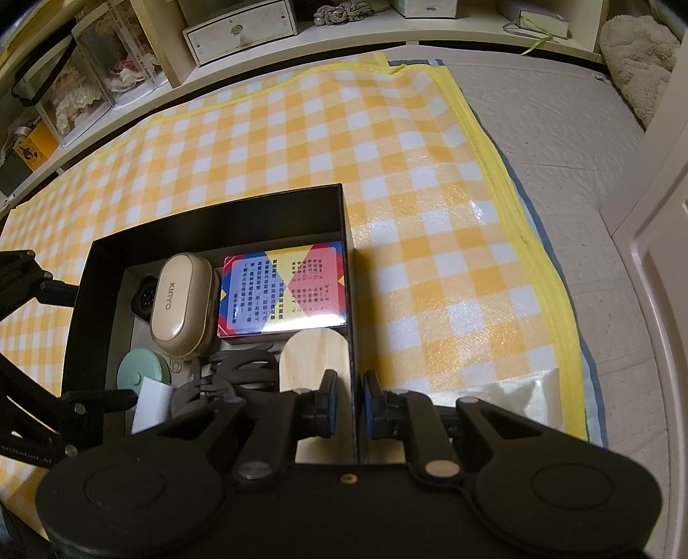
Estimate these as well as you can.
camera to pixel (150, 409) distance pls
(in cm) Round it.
16 cm
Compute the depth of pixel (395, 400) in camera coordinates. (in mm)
97 mm
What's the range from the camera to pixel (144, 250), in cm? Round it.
21 cm
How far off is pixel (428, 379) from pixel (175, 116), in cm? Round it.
40 cm
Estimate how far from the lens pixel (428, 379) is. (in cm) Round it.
18 cm
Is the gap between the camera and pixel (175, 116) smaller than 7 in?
no
